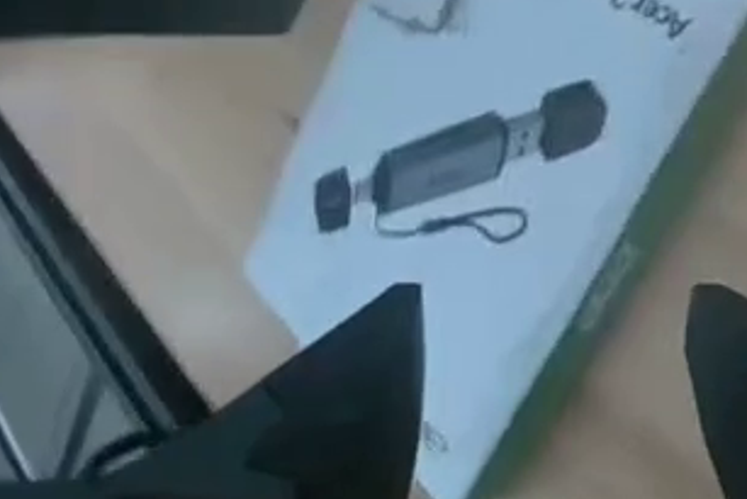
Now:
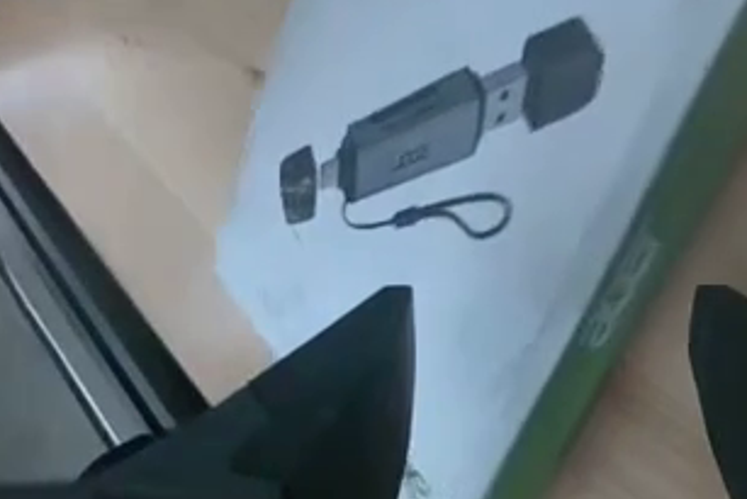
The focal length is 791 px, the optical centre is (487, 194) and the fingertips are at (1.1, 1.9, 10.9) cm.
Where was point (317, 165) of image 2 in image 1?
[352, 183]
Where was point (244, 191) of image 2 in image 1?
[278, 205]
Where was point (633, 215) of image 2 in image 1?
[623, 228]
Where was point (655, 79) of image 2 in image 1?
[644, 129]
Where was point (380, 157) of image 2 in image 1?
[413, 177]
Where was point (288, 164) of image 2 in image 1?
[323, 182]
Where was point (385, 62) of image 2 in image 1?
[421, 98]
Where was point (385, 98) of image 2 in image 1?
[418, 131]
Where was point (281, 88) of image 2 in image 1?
[320, 119]
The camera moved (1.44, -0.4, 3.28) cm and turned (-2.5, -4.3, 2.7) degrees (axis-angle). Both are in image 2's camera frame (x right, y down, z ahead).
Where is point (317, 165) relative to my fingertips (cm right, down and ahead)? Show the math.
Same point in image 1: (352, 183)
Lens distortion: small
With the camera's turn undone = (352, 183) rotated by (2.5, 4.3, -2.7) degrees = (411, 154)
Parallax in x = 411 − 317 = 94 px
Pixels from centre = 411 − 487 = -76 px
Depth = (focal length × move right − pixels from centre × move ahead) ÷ parallax = (791 × 1.44 − (-76) × 3.28) ÷ 94 = (1139.04 − (-249.28)) ÷ 94 = 1388.32 ÷ 94 = 14.8 cm
Right of the camera = (x − centre x) × depth ÷ focal length = (317 − 487) × 14.8 ÷ 791 = -3.2 cm
Down from the camera = (y − centre y) × depth ÷ focal length = (165 − 194) × 14.8 ÷ 791 = -0.5 cm
From the fingertips = (right, down, depth) − fingertips = (-3.2, -0.5, 14.8) − (1.1, 1.9, 10.9) = (-4.3, -2.4, 3.9) cm
Between the fingers? no
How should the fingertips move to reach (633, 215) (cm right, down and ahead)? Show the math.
Same point in image 1: (623, 228)
Lens distortion: small
With the camera's turn undone = (623, 228) rotated by (2.5, 4.3, -2.7) degrees = (686, 186)
Parallax in x = 686 − 633 = 53 px
Pixels from centre = 686 − 487 = 199 px
Depth = (focal length × move right − pixels from centre × move ahead) ÷ parallax = (791 × 1.44 − 199 × 3.28) ÷ 53 = (1139.04 − 652.72) ÷ 53 = 486.32 ÷ 53 = 9.2 cm
Right of the camera = (x − centre x) × depth ÷ focal length = (633 − 487) × 9.2 ÷ 791 = 1.7 cm
Down from the camera = (y − centre y) × depth ÷ focal length = (215 − 194) × 9.2 ÷ 791 = 0.2 cm
From the fingertips = (right, down, depth) − fingertips = (1.7, 0.2, 9.2) − (1.1, 1.9, 10.9) = (0.6, -1.7, -1.7) cm
Between the fingers? no
